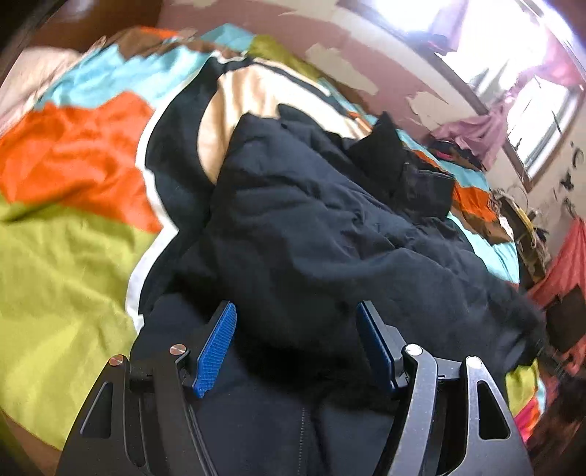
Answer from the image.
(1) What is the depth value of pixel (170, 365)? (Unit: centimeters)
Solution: Depth: 6.2 centimeters.
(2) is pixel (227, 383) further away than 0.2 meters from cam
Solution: No.
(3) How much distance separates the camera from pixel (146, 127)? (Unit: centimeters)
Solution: Close to 21.2 centimeters.
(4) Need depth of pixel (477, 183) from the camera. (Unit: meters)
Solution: Around 0.783 meters.
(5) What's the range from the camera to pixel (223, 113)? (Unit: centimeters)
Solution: It's roughly 25.5 centimeters from the lens.
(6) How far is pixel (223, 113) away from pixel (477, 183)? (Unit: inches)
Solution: Approximately 44.0 inches.
